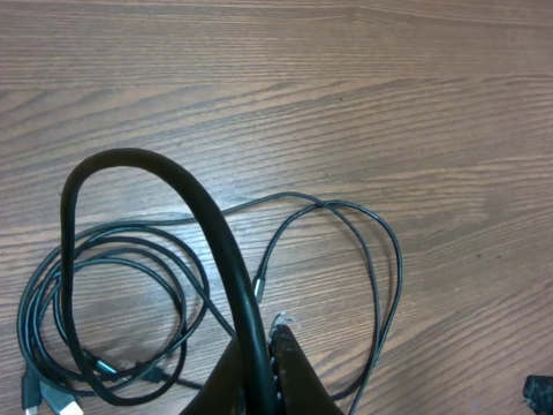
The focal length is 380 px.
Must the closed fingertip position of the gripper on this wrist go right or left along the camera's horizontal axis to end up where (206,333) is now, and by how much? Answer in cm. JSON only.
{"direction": "left", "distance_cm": 5.8}

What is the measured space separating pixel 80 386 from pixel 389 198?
34.3cm

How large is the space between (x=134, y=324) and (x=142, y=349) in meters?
0.022

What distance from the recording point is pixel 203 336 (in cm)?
32.2

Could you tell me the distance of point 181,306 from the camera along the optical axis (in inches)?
12.60

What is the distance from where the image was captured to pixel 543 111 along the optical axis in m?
0.544

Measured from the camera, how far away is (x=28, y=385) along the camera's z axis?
0.267m

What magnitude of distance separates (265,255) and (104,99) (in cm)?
20.7

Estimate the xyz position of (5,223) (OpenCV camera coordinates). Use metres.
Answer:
(-0.216, 0.012, 0.292)

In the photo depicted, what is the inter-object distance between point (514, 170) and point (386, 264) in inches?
9.69

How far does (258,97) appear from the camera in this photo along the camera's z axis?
0.394 metres

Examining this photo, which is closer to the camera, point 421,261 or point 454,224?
point 421,261

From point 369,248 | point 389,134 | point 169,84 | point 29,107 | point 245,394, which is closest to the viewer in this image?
point 245,394

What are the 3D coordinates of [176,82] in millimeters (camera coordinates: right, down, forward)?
(-99, -124, 368)

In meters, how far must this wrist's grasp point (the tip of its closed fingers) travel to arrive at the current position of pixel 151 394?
0.251

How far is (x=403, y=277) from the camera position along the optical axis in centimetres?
40.2

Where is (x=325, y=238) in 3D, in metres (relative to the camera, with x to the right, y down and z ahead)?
(0.050, 0.031, 0.382)

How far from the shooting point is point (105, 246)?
1.026ft

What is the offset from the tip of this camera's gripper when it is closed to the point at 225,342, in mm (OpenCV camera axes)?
(-42, 85, 232)

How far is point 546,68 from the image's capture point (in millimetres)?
571

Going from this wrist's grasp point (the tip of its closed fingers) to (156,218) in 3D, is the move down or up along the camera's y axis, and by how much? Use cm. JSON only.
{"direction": "up", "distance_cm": 2.4}

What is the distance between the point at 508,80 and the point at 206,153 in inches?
17.85

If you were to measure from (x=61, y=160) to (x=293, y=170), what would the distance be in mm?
214

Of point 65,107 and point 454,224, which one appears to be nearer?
point 65,107

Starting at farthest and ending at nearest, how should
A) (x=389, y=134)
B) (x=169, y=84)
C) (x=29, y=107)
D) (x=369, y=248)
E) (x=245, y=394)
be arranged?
(x=389, y=134), (x=369, y=248), (x=169, y=84), (x=29, y=107), (x=245, y=394)

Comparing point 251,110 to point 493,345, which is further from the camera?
point 493,345

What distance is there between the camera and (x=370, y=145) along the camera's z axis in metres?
0.428
